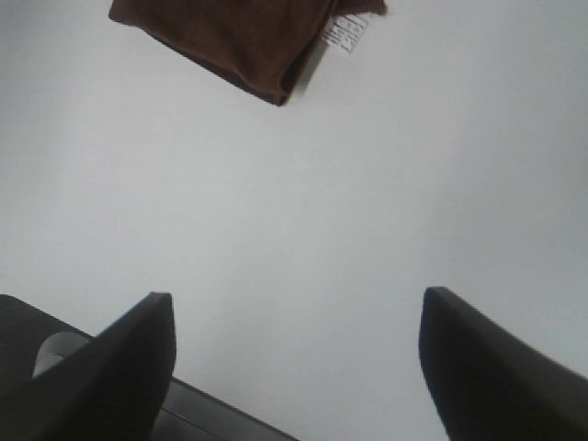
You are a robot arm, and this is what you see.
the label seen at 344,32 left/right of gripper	right
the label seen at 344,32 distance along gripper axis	245 millimetres
